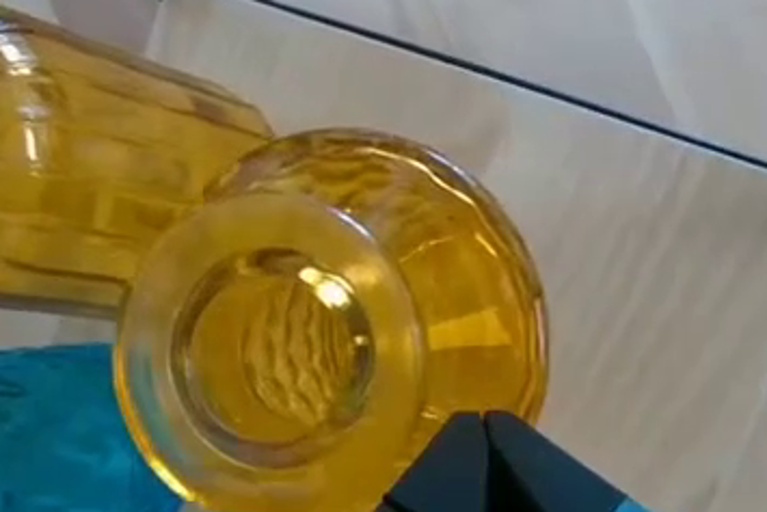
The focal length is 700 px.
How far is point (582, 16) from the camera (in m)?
0.221
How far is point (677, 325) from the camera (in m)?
0.175
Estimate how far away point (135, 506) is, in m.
0.186
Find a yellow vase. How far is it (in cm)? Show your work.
Position in the image: (335, 310)
Opposite edges: (140, 448), (503, 213)
Span in the image = sqrt((503 - 140)^2 + (448 - 213)^2) = 432 px
Physical span: about 7.4 cm
Distance from the camera = focal length * physical span / span in the image = 700 * 7.4 / 432 = 12.0 cm
